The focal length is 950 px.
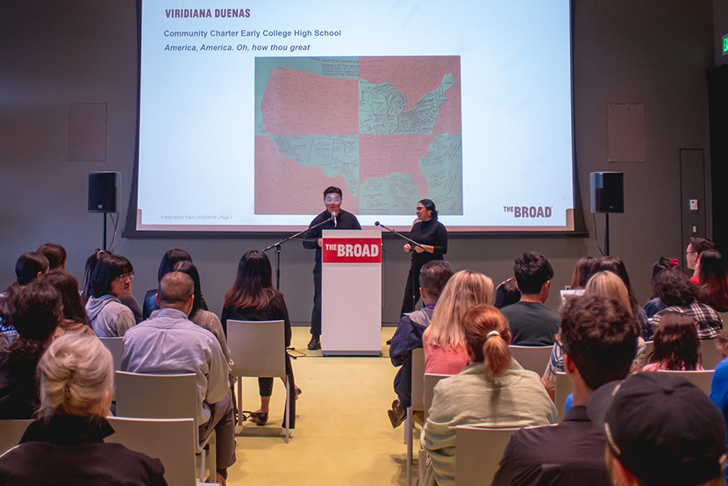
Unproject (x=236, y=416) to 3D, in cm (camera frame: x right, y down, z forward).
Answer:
(-72, 95, 554)

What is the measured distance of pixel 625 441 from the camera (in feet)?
5.20

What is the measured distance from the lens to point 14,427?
3.46m

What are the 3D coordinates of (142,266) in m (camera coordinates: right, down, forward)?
(-2.51, 0.24, 10.86)

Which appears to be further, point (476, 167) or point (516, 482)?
point (476, 167)

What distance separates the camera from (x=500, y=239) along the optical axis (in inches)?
428

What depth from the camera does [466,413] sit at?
3.33m

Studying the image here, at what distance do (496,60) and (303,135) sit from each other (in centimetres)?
236

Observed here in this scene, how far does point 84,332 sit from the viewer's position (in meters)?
2.69

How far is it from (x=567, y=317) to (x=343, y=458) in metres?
3.00

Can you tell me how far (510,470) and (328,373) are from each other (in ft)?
18.3

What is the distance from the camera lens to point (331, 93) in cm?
1056

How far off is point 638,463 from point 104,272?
4261mm

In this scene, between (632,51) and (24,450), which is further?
(632,51)

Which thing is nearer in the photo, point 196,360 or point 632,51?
point 196,360

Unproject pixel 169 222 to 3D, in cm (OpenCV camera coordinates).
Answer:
(-219, -25, 1072)

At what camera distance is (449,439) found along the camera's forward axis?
3451 mm

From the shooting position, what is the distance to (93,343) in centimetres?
250

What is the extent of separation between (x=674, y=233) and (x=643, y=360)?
24.9 feet

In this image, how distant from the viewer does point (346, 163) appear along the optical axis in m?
10.6

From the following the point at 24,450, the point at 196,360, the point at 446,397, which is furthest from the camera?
the point at 196,360

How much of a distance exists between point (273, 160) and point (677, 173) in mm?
4655

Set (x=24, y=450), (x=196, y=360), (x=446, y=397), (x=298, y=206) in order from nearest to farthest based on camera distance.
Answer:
(x=24, y=450) → (x=446, y=397) → (x=196, y=360) → (x=298, y=206)
